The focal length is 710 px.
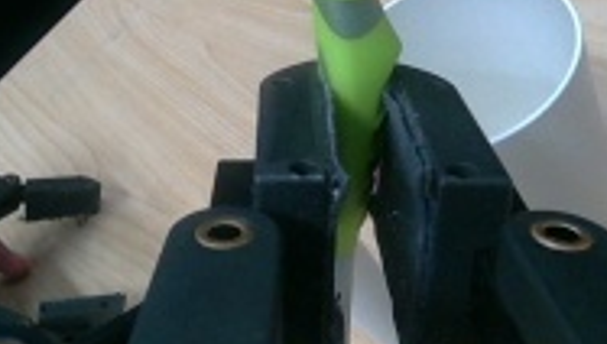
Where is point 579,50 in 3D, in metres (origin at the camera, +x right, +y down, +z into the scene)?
(0.075, -0.033, 0.191)

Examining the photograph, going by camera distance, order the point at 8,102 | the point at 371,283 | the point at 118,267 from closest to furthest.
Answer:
1. the point at 371,283
2. the point at 118,267
3. the point at 8,102

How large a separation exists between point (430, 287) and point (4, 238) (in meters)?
0.40

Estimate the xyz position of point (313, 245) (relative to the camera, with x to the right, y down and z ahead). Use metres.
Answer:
(0.001, 0.008, 0.079)

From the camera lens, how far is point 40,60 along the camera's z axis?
53.6 centimetres

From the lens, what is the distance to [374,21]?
9.2cm

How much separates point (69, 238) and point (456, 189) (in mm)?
364

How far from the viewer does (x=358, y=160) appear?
0.331 feet

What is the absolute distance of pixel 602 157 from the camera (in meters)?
0.23

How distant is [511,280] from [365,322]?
18.2cm

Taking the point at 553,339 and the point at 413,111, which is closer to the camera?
the point at 553,339

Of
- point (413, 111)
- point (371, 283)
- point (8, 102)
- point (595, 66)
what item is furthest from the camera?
point (8, 102)

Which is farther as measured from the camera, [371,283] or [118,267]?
[118,267]

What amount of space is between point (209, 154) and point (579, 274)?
1.091 feet

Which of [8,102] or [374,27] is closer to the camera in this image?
[374,27]

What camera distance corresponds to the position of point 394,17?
0.24m

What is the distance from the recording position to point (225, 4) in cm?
46.1

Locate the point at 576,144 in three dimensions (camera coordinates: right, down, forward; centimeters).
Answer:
(7.8, -0.8, 20.5)

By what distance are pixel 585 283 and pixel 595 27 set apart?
28.2 cm

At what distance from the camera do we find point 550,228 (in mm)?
74

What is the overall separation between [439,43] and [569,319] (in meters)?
0.20

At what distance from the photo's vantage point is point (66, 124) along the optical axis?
469 mm

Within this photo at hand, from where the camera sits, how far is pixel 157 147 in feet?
1.35
